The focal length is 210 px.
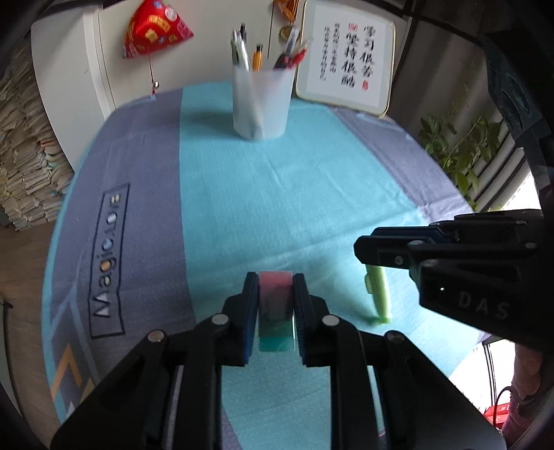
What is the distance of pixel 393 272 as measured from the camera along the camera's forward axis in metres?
0.17

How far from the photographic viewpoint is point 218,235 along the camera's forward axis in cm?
17.3

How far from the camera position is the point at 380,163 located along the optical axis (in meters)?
0.26

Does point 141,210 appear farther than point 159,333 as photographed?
Yes

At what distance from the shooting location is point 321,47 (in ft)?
0.94

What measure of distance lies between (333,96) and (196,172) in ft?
0.98

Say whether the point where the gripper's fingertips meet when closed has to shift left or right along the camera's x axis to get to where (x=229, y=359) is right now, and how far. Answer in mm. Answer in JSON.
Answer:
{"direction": "left", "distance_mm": 18}

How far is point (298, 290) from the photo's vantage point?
0.345 feet

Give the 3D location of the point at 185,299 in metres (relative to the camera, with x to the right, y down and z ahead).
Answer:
(-0.068, 0.054, 0.138)

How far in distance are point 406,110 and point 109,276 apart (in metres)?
1.05

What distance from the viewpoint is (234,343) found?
0.07 m

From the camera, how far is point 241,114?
22.9 centimetres

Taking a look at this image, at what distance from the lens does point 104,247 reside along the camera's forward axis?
150 millimetres

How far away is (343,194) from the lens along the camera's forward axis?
0.22m

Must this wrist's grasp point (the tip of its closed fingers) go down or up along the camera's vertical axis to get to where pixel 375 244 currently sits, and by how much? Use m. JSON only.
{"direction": "up", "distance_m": 0.024}

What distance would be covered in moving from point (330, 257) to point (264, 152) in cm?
14.7

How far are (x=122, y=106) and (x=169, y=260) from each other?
16.69 inches

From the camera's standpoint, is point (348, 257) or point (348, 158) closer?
point (348, 257)

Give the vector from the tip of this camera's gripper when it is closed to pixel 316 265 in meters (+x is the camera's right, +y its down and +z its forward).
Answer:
(0.031, -0.003, 0.036)

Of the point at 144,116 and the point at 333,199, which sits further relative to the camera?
the point at 144,116

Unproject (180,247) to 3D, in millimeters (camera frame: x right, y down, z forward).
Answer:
(-82, 17, 163)

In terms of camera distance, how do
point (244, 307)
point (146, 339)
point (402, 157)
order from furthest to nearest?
point (402, 157) > point (244, 307) > point (146, 339)

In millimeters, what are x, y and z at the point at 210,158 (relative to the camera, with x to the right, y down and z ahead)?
(-80, -79, 229)

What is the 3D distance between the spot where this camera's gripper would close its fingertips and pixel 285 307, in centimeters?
2.0

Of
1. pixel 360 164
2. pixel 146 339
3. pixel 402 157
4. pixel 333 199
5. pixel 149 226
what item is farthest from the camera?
pixel 402 157

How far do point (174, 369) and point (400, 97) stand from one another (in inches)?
42.18

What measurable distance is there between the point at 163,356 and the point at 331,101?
42.8 cm
